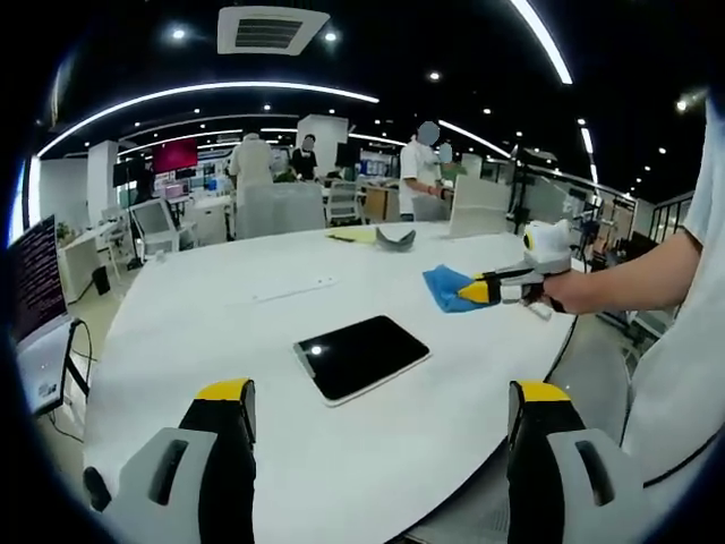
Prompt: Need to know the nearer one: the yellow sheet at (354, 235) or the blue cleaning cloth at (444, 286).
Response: the blue cleaning cloth

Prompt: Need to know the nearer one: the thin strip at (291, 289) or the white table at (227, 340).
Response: the white table

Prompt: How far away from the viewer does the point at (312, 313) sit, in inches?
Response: approx. 21.7 in

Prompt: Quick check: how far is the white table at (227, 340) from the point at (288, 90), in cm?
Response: approx. 520.6 cm

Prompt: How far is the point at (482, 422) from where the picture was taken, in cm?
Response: approx. 30.7 cm

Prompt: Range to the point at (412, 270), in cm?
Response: approx. 85.1 cm

